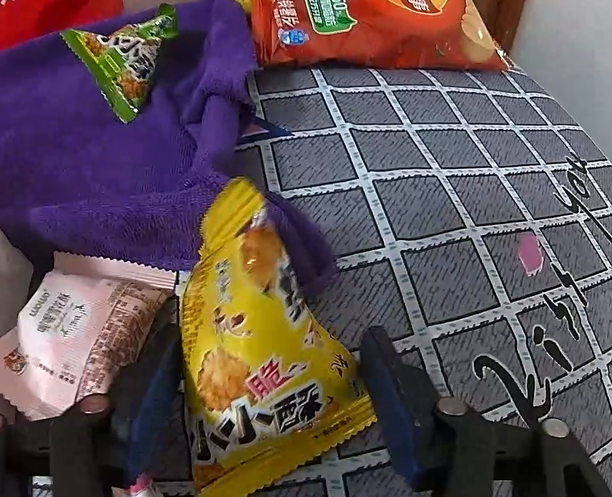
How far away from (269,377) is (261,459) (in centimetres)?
2.6

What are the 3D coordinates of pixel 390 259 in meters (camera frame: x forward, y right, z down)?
(0.148, 0.034, 0.004)

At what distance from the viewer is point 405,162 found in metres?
0.182

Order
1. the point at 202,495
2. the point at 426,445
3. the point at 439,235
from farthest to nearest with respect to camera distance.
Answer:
the point at 439,235 > the point at 202,495 > the point at 426,445

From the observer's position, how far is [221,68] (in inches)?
6.23

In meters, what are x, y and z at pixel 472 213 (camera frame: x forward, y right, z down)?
(0.165, 0.080, -0.016)

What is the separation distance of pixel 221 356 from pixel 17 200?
158 millimetres

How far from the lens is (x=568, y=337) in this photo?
13.0 cm

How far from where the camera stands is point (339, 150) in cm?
18.3

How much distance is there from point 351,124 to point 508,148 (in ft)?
0.331

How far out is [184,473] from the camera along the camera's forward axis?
0.100m

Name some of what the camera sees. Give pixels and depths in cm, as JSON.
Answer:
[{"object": "yellow foil snack packet", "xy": [260, 346], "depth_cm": 8.7}, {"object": "orange crisp bag", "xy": [368, 11], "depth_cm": 21.2}]

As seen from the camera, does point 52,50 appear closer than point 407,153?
No

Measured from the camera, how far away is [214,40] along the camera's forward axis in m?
0.184

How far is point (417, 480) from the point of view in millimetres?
64

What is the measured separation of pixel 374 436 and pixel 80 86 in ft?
0.915

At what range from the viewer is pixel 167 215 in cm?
11.7

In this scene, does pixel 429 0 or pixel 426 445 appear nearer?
pixel 426 445
